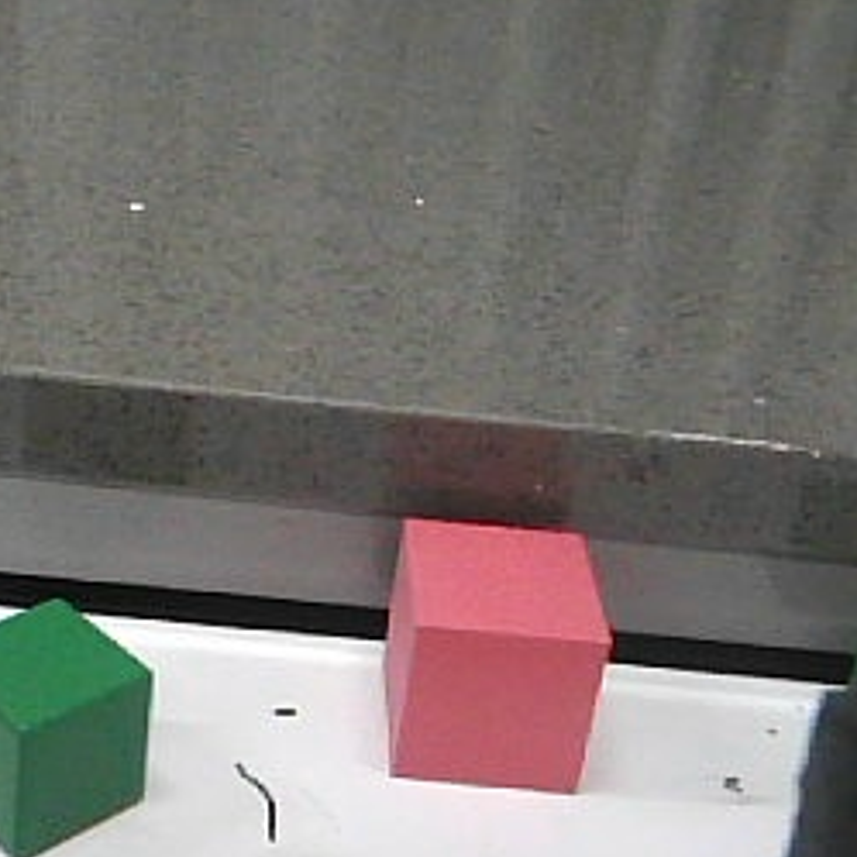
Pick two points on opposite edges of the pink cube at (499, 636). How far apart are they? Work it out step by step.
True size ≈ 8.1 cm
Endpoints: (487, 781), (509, 527)
Apparent size = √((509 − 487)² + (781 − 527)²) = 255 px
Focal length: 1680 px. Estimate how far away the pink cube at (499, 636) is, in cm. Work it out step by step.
Depth = focal length × true size ÷ apparent size = 1680 × 8.1 ÷ 255 = 53.4 cm
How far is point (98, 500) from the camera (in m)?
0.583
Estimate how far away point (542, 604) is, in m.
0.524
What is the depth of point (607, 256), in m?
0.683
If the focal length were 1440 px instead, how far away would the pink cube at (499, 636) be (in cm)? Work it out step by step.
Depth = focal length × true size ÷ apparent size = 1440 × 8.1 ÷ 255 = 45.7 cm
